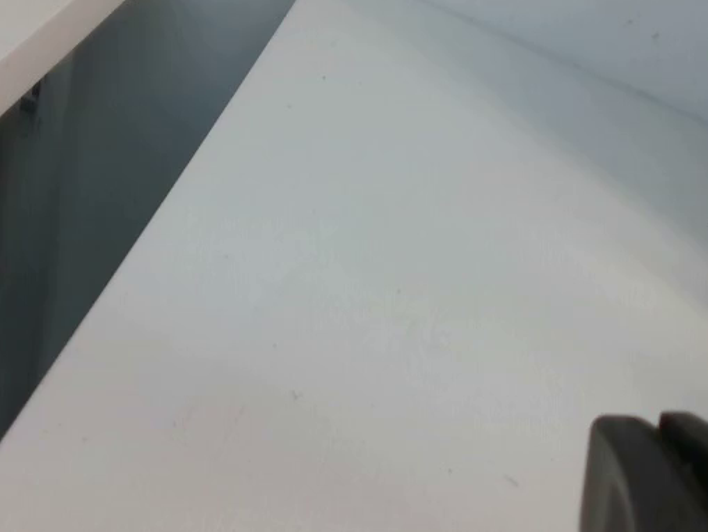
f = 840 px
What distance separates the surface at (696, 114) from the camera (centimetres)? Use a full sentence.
Along the camera's viewing axis, the surface at (696, 114) is 60.3 centimetres out.
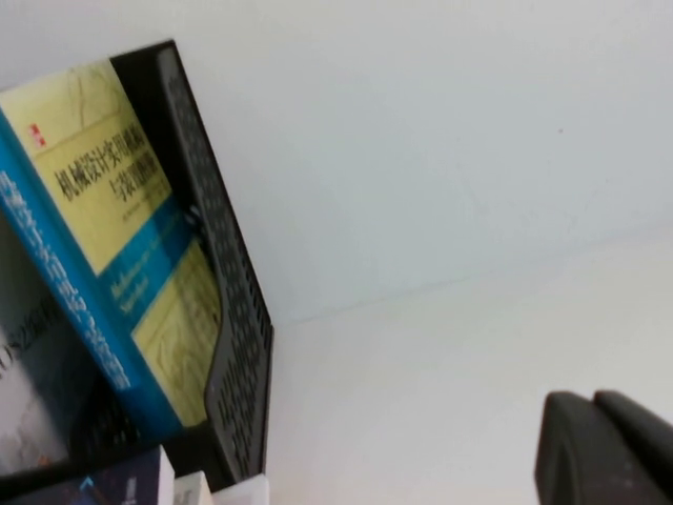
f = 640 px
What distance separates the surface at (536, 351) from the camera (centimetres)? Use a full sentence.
Along the camera's viewing axis, the surface at (536, 351) is 49.4 centimetres out.
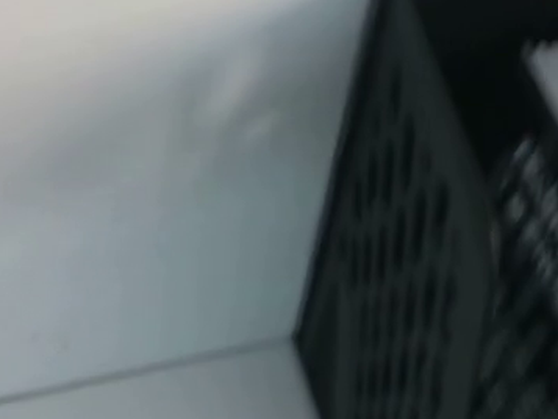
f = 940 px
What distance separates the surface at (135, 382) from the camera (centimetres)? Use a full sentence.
Along the camera's viewing axis, the surface at (135, 382) is 48.1 centimetres out.
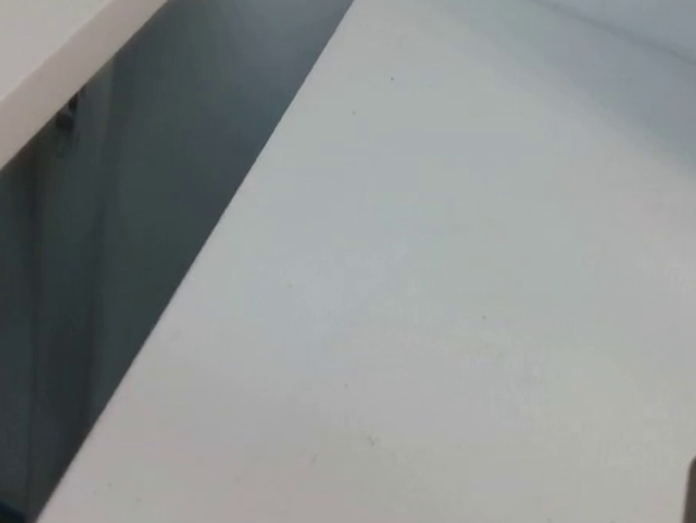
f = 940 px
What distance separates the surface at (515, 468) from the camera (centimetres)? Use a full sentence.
Along the camera's viewing axis, the surface at (515, 468) is 30.0 centimetres out.
